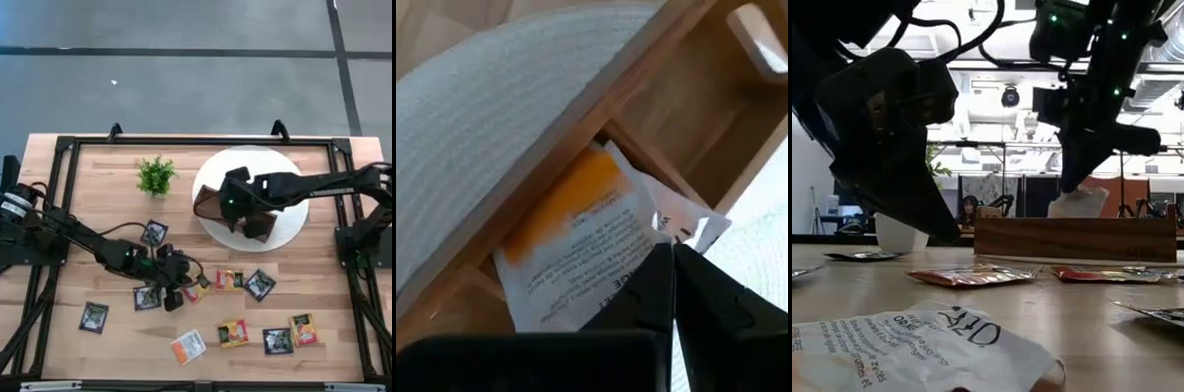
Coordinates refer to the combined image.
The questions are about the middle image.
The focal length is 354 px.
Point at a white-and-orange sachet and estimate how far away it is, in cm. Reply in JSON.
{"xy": [577, 233], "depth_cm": 12.7}
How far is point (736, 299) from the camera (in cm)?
6.8
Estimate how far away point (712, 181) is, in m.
0.181
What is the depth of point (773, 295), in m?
0.258
